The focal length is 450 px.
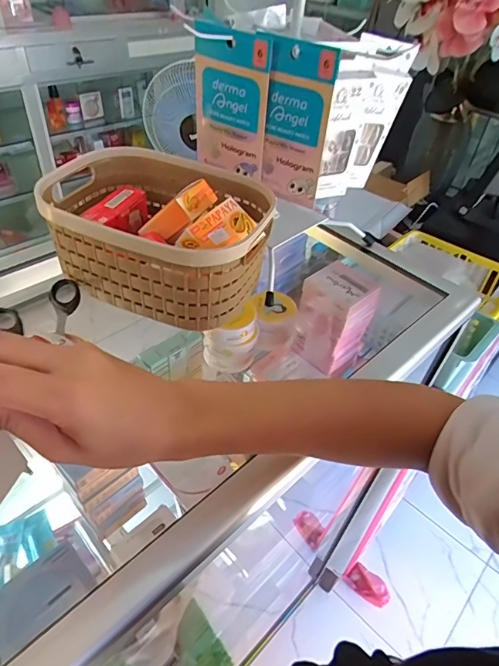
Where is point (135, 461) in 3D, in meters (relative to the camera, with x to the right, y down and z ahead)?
(-0.065, 0.074, 0.256)

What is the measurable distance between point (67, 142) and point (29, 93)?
263 millimetres

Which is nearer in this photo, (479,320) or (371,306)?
(371,306)

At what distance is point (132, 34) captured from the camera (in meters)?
1.586

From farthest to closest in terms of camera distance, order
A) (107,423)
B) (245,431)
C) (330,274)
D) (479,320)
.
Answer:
(479,320)
(330,274)
(245,431)
(107,423)

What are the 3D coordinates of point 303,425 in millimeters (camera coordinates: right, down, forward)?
(36, 60, 291)

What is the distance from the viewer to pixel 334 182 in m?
0.473

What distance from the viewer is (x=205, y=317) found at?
1.378 feet

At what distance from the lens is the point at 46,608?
0.363 meters

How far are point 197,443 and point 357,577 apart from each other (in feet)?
3.895

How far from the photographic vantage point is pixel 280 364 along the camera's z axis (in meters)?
0.659

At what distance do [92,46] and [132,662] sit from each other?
1.852 meters

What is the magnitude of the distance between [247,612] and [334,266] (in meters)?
1.026

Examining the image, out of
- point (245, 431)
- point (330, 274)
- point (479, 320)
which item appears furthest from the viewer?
point (479, 320)

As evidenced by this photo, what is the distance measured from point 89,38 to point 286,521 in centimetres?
171.1

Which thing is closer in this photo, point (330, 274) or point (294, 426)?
point (294, 426)

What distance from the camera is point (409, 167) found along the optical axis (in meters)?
1.255

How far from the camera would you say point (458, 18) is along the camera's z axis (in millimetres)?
897

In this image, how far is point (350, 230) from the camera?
56.6cm

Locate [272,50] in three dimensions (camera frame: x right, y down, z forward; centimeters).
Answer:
(1.9, -23.8, 37.5)

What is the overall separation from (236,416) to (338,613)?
1.180 meters

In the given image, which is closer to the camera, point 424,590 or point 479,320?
point 479,320

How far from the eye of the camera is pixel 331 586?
4.018 feet
